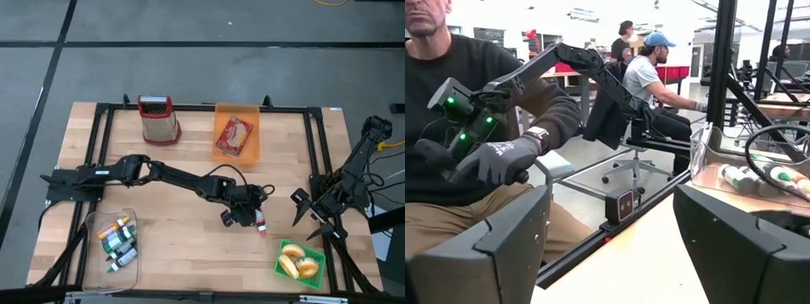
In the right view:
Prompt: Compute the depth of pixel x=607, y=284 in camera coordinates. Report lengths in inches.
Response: The depth is 13.2 inches.

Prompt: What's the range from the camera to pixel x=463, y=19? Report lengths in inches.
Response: It's 146.6 inches away.

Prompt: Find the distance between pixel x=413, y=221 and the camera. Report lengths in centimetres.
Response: 60.9 centimetres or so.

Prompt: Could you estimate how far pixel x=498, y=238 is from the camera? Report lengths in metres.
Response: Approximately 0.063 metres.

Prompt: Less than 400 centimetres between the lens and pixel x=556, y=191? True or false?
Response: True

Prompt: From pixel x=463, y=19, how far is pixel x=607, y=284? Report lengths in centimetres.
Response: My estimate is 445.1 centimetres.

